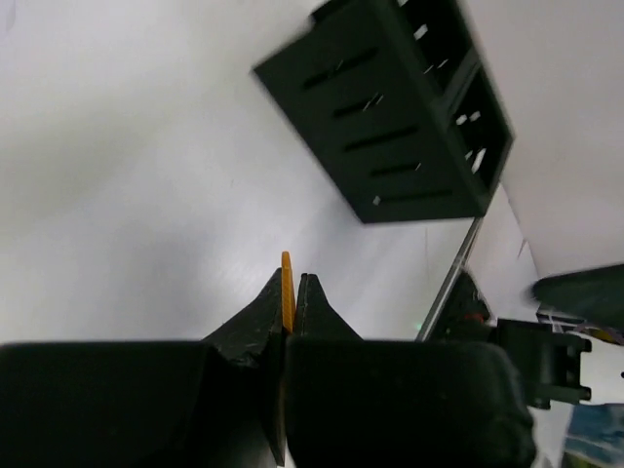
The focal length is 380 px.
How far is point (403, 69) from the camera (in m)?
0.24
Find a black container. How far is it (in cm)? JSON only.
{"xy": [384, 90], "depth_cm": 26.4}
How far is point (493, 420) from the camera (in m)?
0.03
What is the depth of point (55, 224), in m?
0.22
